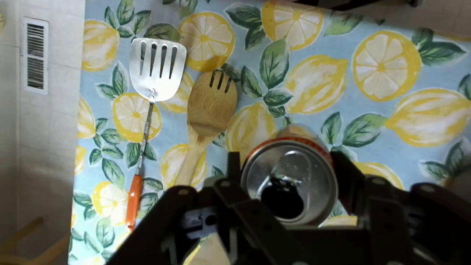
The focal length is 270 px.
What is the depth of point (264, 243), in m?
0.079
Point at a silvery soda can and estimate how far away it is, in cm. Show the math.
Location: (288, 179)
Edge pixels: (260, 143), (329, 212)
Size in pixels = sqrt((329 - 260)**2 + (212 - 143)**2) = 98 px
Physical size ~ 5.3 cm
Distance from the camera = focal length * physical size / size in pixels = 270 * 5.3 / 98 = 14.6 cm
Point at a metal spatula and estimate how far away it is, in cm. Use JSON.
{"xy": [157, 55], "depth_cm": 34.5}
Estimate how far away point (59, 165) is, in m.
1.426
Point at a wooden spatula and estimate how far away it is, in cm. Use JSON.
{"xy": [213, 95], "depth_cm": 35.9}
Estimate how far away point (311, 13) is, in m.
0.322
